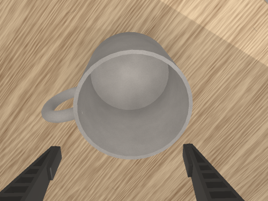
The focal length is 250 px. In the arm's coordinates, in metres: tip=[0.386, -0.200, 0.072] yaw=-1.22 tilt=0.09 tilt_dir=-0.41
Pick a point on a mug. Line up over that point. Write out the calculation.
Mug: pixel (127, 98)
Going straight down, the gripper lands at: (121, 84)
Offset right in the picture ≈ 0.006 m
Offset up in the picture ≈ -0.017 m
Picture right, in the arm's axes = (cos(yaw), sin(yaw)) = (cos(-1.22), sin(-1.22)) = (0.344, -0.939)
Picture up, in the arm's axes = (-sin(yaw), cos(yaw)) = (0.939, 0.344)
Move = offset right · picture right + offset up · picture up = 0.006 · (0.344, -0.939) + (-0.017) · (0.939, 0.344) = (-0.014, -0.011) m
Goal = tip + move = (0.386, -0.200) + (-0.014, -0.011) = (0.372, -0.211) m
Distance to move = √((-0.014)² + (-0.011)²) = 0.018 m
Already lined up (within 0.02 m)? 0.018 < 0.02, so yes
